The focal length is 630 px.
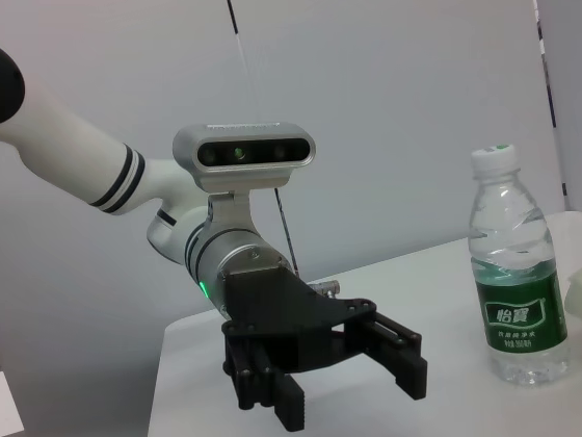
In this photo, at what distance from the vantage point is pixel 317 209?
0.891 m

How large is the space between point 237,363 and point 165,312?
21.79 inches

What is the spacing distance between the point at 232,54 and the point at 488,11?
0.350 m

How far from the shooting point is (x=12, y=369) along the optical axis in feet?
2.869

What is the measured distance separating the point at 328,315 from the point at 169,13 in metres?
0.579

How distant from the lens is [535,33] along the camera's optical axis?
85.8 centimetres

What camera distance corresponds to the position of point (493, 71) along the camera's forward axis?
865 millimetres

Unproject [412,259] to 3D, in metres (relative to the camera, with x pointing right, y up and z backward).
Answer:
(0.167, -0.057, -0.864)

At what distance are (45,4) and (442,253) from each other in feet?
1.978

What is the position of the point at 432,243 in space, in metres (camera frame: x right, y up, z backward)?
(0.206, -0.037, -0.910)

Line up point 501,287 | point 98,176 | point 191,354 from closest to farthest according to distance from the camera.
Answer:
1. point 501,287
2. point 98,176
3. point 191,354

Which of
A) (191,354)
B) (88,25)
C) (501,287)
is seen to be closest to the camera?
(501,287)

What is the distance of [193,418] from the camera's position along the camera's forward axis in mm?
556

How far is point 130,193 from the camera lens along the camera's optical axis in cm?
54.4

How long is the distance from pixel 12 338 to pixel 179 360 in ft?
0.975

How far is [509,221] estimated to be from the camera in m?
0.444

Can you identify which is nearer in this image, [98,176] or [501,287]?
[501,287]

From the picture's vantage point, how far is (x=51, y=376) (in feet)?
2.888

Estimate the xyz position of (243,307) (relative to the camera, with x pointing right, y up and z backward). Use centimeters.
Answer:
(-2.9, -5.5, -39.1)

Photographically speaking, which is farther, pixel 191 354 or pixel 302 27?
pixel 302 27

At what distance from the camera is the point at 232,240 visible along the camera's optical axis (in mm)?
449

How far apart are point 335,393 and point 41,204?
0.497 m

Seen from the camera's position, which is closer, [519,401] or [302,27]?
[519,401]
